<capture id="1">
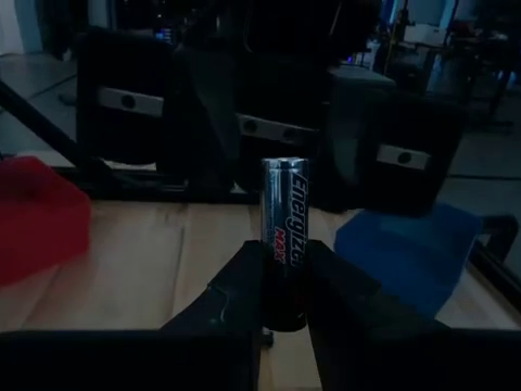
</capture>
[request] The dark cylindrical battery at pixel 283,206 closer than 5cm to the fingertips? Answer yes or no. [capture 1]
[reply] Yes.
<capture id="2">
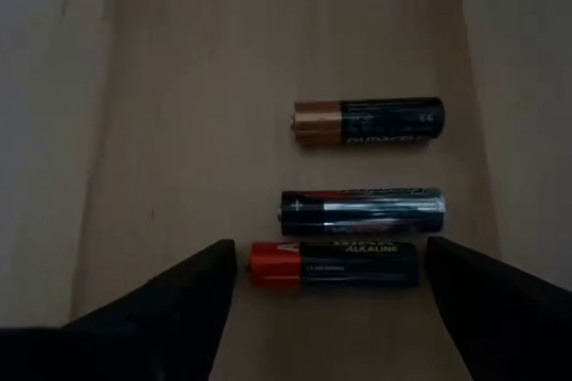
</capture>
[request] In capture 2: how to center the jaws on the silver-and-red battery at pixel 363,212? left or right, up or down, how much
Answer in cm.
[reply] Right: 0.8cm, then up: 1.6cm.
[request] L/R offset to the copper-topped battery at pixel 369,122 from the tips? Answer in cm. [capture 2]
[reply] Right: 1.1cm.
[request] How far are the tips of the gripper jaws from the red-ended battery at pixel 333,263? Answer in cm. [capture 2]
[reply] Around 1.0cm.
